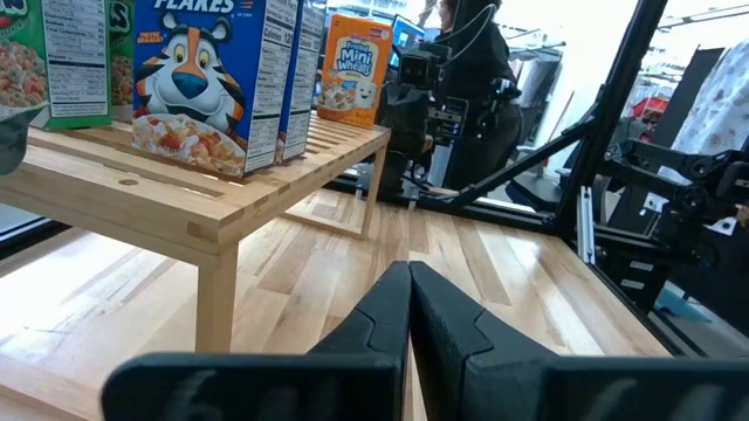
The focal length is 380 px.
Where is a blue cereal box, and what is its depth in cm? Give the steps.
Location: (212, 42)
Opposite edges: (135, 88), (283, 88)
Span in pixels = 283 − 135 = 148 px
True span ≈ 8.1 cm
Distance from the camera = focal length × true span / span in pixels = 380 × 8.1 / 148 = 20.8 cm
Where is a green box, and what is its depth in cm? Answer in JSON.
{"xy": [53, 29], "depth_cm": 20.9}
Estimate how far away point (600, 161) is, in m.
0.715
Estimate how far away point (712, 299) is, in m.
2.553
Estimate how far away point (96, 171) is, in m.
0.186
